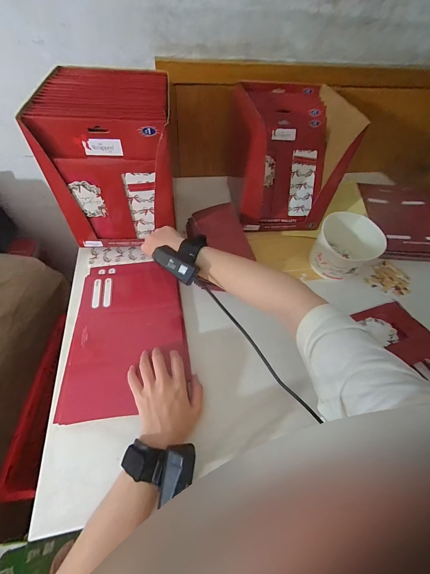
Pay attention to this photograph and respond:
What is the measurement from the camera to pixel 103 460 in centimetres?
34.9

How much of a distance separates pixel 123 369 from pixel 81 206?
293 millimetres

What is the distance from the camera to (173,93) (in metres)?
0.60

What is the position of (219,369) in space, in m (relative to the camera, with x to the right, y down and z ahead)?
(0.008, 0.137, 0.420)

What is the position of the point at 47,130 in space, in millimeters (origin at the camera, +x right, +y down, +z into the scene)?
(-239, -223, 362)

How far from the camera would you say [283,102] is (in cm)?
58.0

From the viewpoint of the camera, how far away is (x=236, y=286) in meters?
0.37

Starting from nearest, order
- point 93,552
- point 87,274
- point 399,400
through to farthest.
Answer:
point 399,400, point 93,552, point 87,274

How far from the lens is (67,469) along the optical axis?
1.102ft

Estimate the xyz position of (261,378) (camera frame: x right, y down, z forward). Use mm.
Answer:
(71, 139, 388)

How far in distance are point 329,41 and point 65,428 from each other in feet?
3.05

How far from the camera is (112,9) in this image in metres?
0.48

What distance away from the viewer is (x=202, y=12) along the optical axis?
1.718 ft

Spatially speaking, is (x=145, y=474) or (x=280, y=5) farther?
(x=280, y=5)

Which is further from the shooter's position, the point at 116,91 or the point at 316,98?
the point at 316,98

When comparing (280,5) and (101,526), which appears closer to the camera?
(101,526)

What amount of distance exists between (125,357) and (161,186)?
0.29 m

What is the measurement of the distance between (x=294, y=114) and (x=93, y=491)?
0.78 m

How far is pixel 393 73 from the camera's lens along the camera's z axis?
871 millimetres

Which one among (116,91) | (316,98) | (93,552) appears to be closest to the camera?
(93,552)

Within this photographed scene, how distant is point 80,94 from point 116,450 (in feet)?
1.69

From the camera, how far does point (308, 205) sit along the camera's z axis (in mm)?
615

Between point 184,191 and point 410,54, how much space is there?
0.72 m
